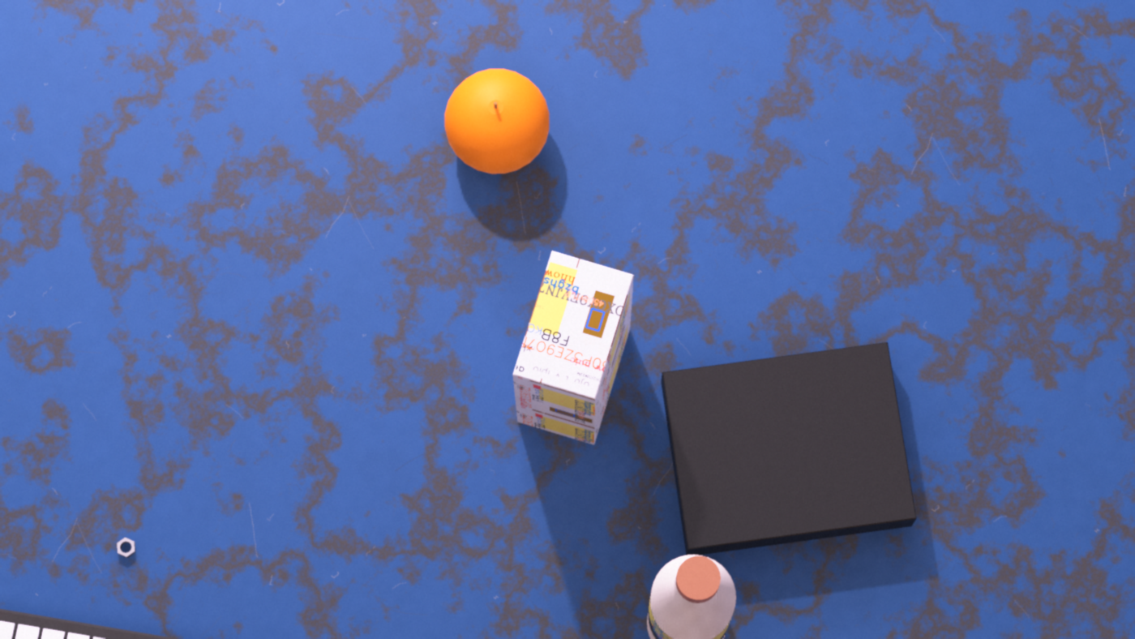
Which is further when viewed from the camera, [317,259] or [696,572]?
[317,259]

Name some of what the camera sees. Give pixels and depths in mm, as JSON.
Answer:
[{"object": "box", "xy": [787, 449], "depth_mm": 2301}, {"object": "bottle", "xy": [691, 600], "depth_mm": 2089}]

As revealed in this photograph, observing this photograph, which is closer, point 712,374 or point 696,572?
point 696,572

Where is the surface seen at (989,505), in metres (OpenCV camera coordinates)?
(0.319, 0.141, 2.328)

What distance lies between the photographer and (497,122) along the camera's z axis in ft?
7.618

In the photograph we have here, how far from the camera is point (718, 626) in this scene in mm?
2163

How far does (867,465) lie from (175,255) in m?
0.555

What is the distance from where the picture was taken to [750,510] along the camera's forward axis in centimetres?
229.0

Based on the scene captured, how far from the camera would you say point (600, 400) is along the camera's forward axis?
224.1 cm

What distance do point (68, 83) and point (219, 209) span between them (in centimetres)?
15.8

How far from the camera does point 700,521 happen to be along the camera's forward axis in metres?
2.289

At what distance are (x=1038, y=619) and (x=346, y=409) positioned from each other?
545 millimetres

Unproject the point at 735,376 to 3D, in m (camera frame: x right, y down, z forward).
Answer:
(0.126, 0.043, 2.314)

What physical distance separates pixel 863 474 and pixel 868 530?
4.7 cm

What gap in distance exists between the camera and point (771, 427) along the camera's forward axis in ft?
7.561

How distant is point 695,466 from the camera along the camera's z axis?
229.8 centimetres

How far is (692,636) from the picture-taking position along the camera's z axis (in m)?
2.163
